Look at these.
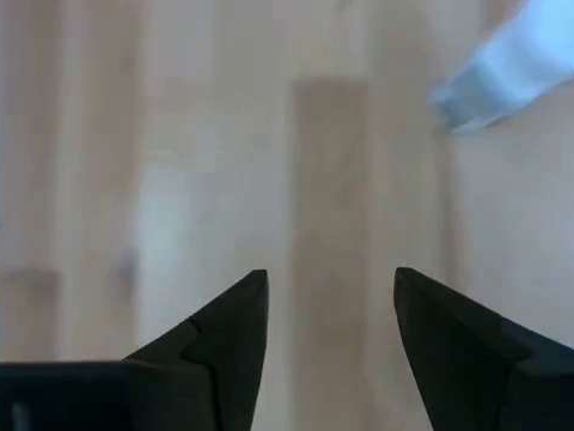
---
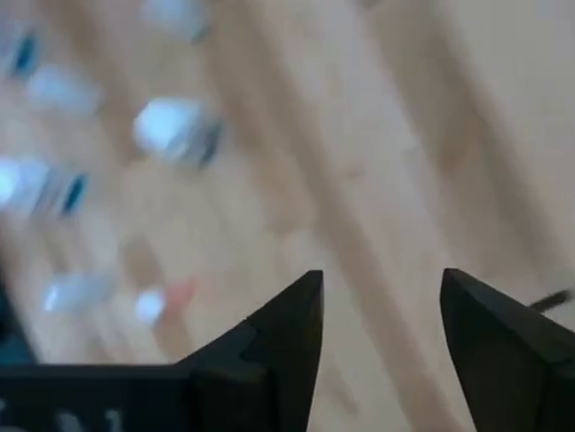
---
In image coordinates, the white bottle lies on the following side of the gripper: left.
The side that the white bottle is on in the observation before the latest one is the right.
